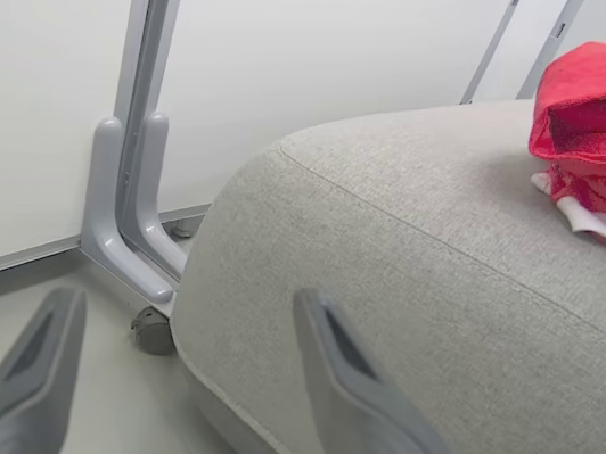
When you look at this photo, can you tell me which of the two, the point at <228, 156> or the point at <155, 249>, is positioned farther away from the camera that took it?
the point at <228, 156>
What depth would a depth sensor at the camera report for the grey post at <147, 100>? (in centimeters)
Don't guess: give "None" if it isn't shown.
69.8 cm
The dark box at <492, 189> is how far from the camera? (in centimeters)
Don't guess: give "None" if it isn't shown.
None
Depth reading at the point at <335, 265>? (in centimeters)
40.7 cm
